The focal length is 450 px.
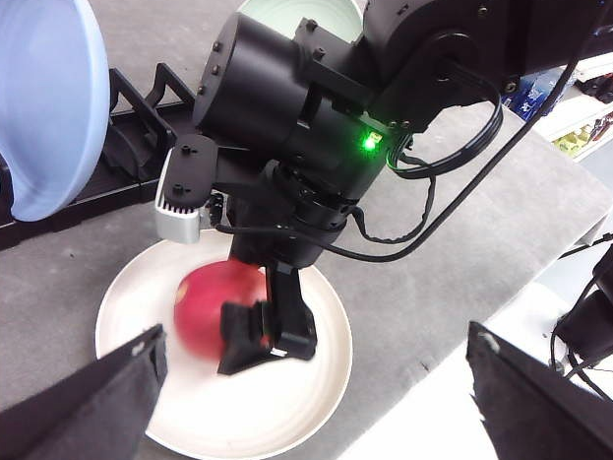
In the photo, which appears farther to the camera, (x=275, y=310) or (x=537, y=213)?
(x=537, y=213)

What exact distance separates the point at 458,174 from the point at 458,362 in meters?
0.33

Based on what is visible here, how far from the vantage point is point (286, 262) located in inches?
11.75

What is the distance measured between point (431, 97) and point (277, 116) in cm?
7.4

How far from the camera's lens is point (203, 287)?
1.068ft

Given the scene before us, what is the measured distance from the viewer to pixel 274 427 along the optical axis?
0.34 meters

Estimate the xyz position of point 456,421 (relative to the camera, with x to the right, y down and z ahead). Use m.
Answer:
(0.135, 0.173, 0.404)

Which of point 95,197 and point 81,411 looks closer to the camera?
point 81,411

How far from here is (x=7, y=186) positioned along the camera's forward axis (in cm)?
34.4

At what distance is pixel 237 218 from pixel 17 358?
0.19 m

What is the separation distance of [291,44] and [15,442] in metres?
0.19

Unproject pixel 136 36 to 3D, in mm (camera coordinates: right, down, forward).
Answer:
(-240, -272, 640)

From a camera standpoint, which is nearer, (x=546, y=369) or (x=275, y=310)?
(x=546, y=369)

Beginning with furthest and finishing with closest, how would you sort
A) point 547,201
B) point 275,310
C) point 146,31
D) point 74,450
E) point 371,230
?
point 547,201 > point 146,31 > point 371,230 > point 275,310 > point 74,450

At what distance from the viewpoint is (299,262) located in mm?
300

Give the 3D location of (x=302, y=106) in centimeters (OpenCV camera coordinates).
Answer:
(-0.2, -6.0, 21.8)

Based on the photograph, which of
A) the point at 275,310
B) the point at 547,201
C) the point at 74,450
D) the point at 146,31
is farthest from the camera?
the point at 547,201

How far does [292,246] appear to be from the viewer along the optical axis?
287 mm

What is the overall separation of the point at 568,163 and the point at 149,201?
76.0 centimetres

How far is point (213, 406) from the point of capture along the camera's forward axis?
0.34m

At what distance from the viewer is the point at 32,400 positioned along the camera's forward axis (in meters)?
0.09

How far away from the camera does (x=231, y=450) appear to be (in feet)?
1.05

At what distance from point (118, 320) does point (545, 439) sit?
1.066 feet
